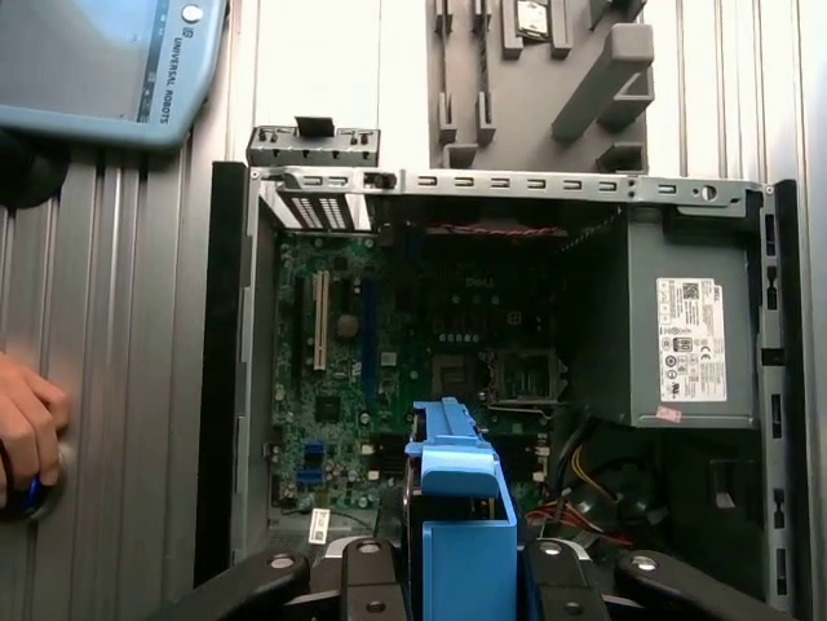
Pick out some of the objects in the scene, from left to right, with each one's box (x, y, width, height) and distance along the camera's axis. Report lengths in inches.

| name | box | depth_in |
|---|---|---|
| light blue tablet | [0, 0, 226, 149] | 17.7 |
| green computer motherboard | [270, 233, 295, 277] | 17.7 |
| grey power supply unit | [570, 206, 187, 222] | 12.5 |

